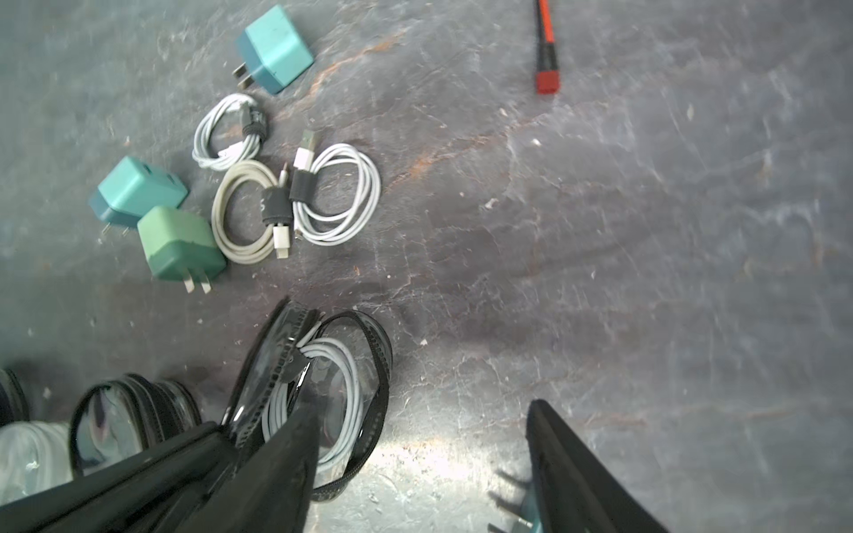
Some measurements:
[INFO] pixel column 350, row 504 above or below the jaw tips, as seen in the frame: below
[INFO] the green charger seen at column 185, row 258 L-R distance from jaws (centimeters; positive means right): -16.4
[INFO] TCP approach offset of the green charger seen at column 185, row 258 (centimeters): 12.1
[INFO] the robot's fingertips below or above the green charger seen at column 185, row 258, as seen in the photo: below
